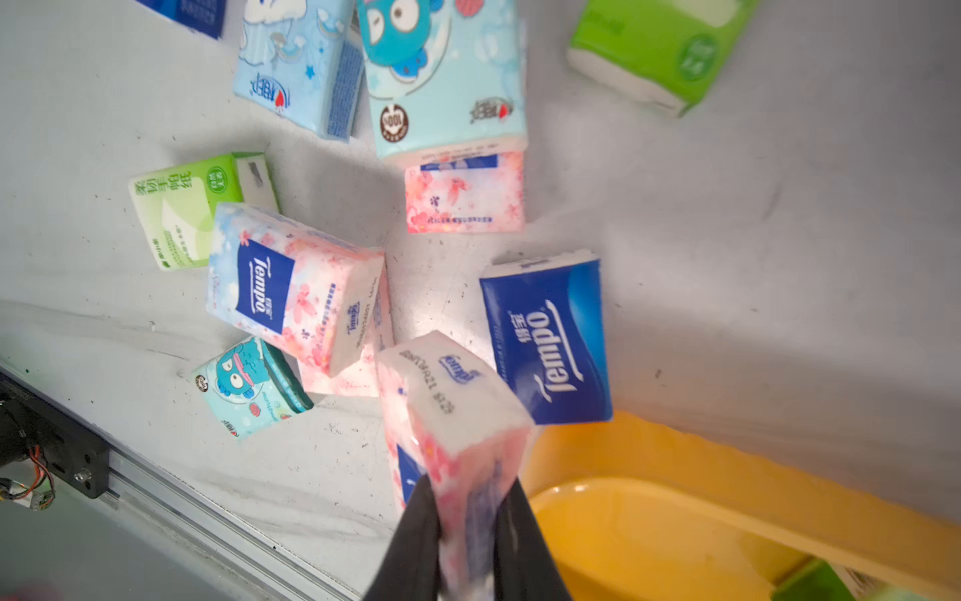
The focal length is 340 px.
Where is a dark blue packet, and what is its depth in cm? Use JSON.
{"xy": [542, 295], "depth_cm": 14.7}
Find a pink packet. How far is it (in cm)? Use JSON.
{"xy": [465, 197], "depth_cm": 14.3}
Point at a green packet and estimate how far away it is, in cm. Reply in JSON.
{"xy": [652, 46], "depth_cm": 11.5}
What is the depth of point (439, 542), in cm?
7.8
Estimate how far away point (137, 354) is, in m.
0.262
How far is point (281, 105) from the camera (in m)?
0.152
